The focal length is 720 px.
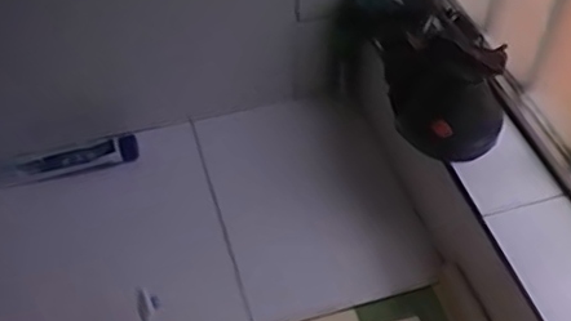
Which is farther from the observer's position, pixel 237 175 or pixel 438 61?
pixel 237 175

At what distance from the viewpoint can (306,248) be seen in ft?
3.315

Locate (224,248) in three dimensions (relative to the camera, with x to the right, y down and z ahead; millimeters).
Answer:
(-80, 114, 939)

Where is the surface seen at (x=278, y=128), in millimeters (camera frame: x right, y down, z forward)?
(-10, -43, 970)

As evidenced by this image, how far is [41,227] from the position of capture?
2.964 feet

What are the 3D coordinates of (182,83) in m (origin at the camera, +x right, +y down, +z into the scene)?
(-0.147, -0.111, 1.029)

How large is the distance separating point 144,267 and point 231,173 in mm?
171

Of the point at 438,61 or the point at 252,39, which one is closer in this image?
the point at 438,61

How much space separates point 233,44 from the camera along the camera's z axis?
99.1 centimetres

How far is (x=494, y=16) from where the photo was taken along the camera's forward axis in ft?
2.756

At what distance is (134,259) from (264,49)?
1.110 feet

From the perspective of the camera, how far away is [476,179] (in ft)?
2.490

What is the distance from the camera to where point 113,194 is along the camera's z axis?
895 mm

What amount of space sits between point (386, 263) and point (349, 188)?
0.377 feet

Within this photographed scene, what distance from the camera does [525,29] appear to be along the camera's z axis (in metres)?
0.785

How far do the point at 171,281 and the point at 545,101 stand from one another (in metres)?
0.510

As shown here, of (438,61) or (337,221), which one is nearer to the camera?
(438,61)

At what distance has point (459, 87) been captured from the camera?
2.328 feet

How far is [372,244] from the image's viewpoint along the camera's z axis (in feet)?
3.284

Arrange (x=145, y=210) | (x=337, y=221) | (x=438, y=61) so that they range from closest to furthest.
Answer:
1. (x=438, y=61)
2. (x=145, y=210)
3. (x=337, y=221)

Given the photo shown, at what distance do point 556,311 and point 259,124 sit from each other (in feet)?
1.436

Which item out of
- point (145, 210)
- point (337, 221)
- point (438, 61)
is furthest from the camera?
point (337, 221)

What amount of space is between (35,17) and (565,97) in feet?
1.984
